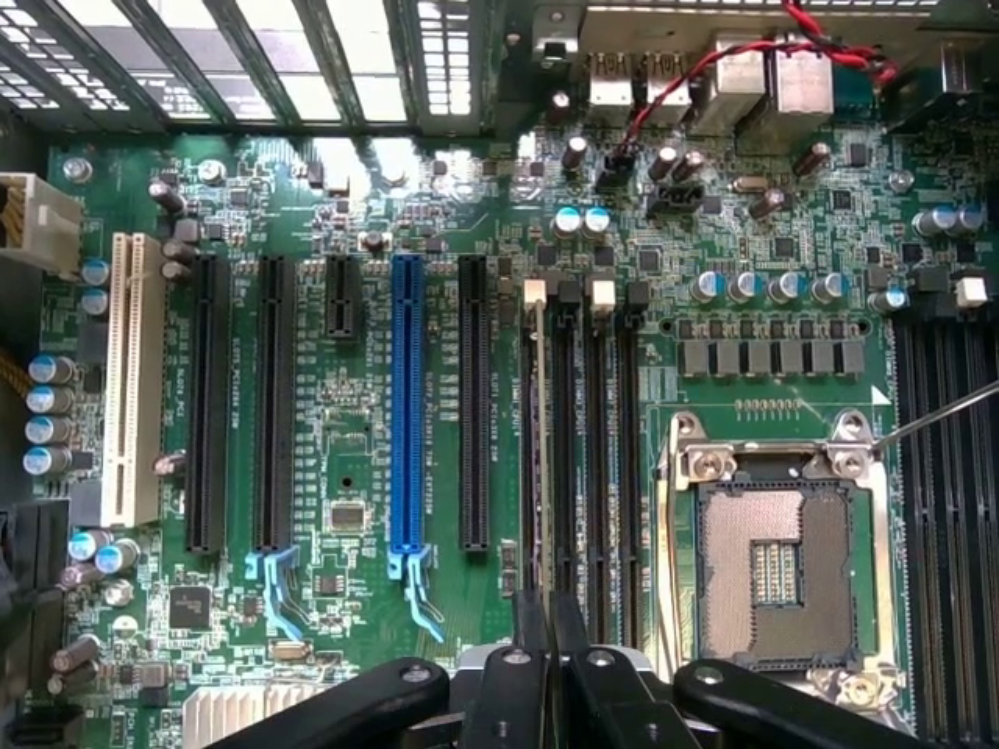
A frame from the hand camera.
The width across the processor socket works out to 49 millimetres.
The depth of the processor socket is 194 millimetres.
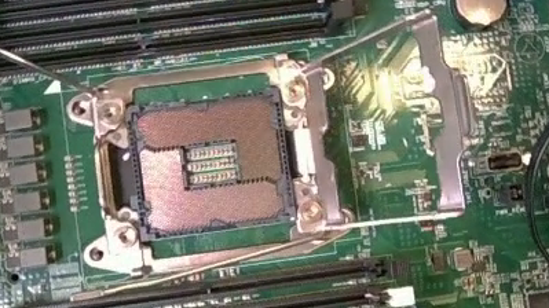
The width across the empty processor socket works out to 58 millimetres.
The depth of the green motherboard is 210 millimetres.
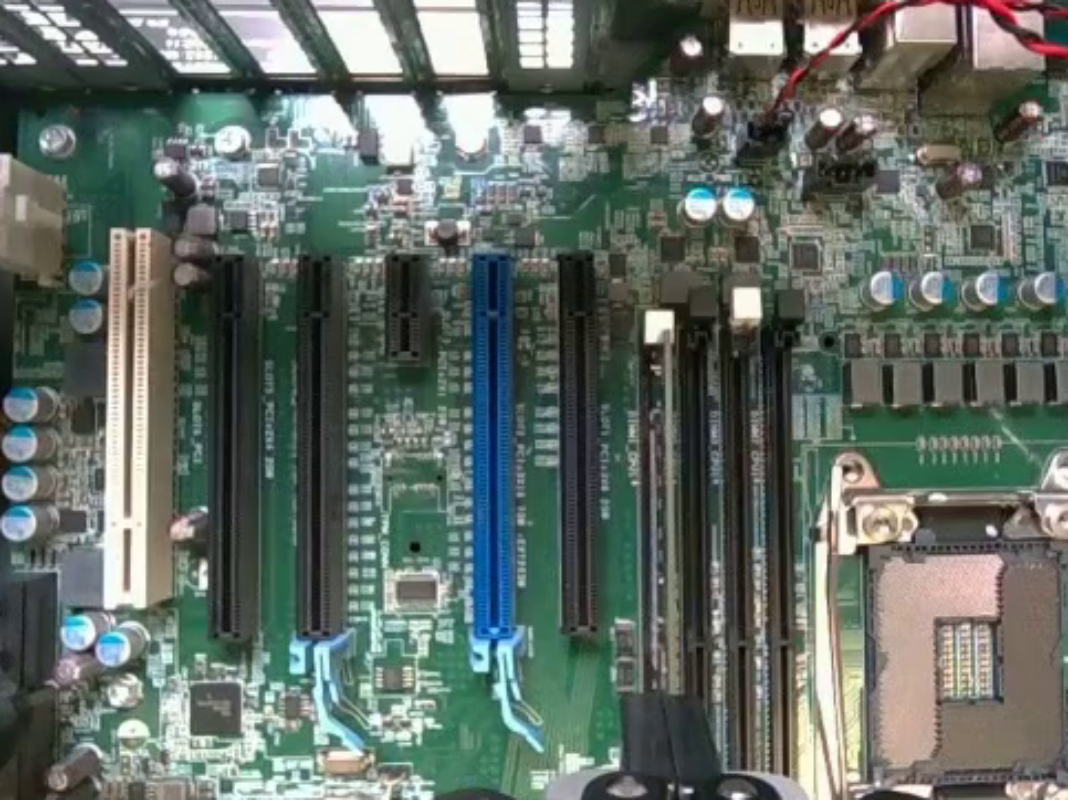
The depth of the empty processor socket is 216 millimetres.
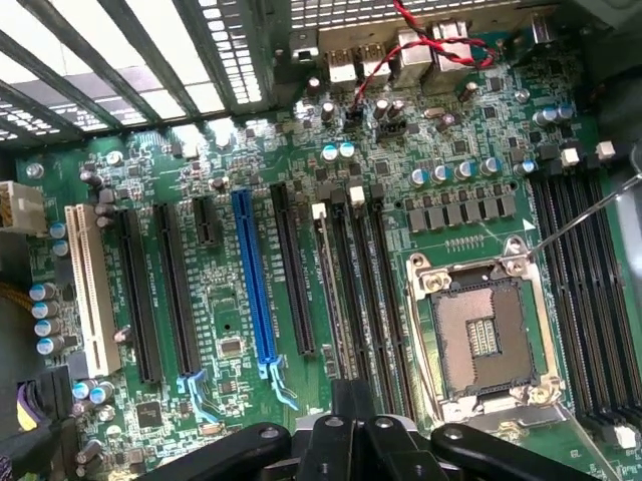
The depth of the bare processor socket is 216 millimetres.
